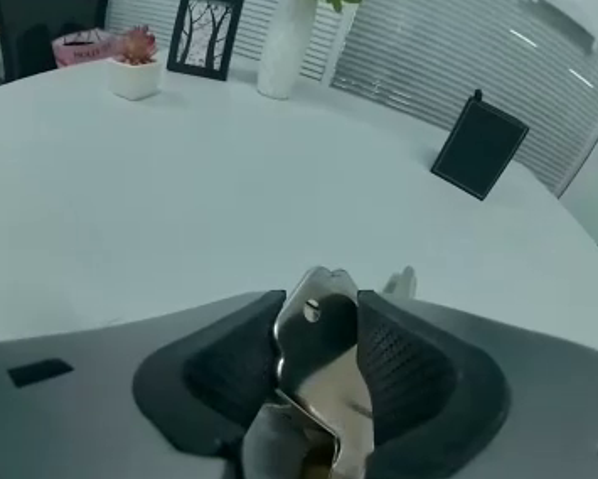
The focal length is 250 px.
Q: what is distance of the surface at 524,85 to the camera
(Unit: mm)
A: 543 mm
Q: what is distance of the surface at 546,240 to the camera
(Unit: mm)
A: 270 mm
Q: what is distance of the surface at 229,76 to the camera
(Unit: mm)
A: 406 mm
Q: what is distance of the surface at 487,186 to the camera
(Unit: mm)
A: 286 mm
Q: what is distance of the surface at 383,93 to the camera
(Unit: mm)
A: 702 mm
